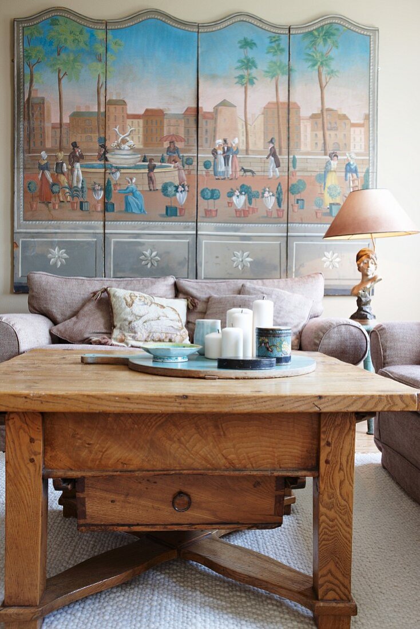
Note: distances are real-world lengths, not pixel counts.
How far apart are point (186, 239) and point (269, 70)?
4.03 ft

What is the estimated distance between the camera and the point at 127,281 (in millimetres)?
2930

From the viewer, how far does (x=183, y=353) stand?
4.72 feet

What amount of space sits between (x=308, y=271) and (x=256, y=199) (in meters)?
0.58

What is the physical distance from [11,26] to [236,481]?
11.1 feet

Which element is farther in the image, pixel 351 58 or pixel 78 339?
pixel 351 58

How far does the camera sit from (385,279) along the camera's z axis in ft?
11.2

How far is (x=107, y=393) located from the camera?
101 cm

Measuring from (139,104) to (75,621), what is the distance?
9.81 ft

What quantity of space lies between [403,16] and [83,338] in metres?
2.95

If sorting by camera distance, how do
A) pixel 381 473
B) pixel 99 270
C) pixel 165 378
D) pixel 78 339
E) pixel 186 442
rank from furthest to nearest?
pixel 99 270 → pixel 78 339 → pixel 381 473 → pixel 165 378 → pixel 186 442

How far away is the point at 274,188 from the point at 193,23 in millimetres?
1178

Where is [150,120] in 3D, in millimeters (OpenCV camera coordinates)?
(-388, -1257, 3293)

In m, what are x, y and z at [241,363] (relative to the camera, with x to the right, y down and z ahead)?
(0.08, 0.12, 1.27)

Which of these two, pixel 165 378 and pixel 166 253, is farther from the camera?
pixel 166 253

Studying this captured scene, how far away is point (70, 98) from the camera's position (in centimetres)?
327

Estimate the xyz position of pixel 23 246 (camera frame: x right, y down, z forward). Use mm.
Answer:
(-1207, -442, 3277)

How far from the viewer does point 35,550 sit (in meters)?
1.04

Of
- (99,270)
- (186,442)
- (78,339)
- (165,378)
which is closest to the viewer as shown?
(186,442)

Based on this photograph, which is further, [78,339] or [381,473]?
[78,339]

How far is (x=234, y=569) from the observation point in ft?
4.00

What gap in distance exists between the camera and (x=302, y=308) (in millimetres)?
2738

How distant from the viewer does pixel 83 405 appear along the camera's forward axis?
3.28 feet
